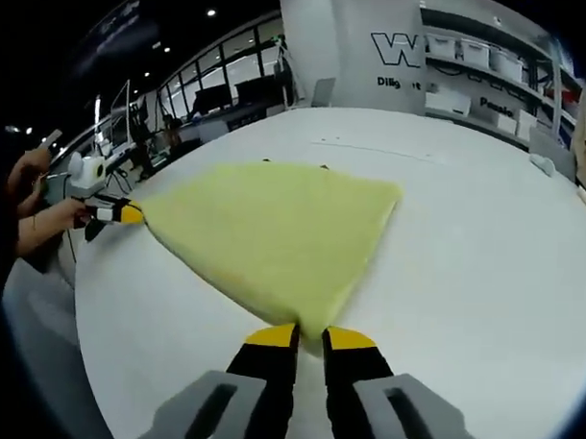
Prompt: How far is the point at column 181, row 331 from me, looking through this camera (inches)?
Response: approximately 4.9 in

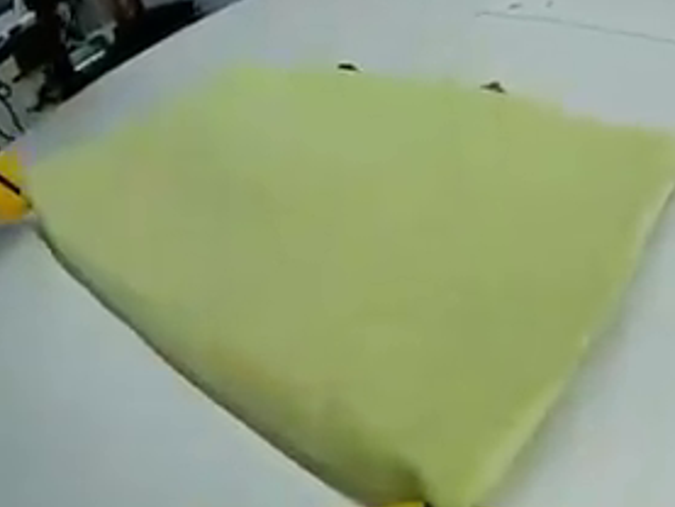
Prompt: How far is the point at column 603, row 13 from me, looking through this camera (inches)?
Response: approximately 14.3 in

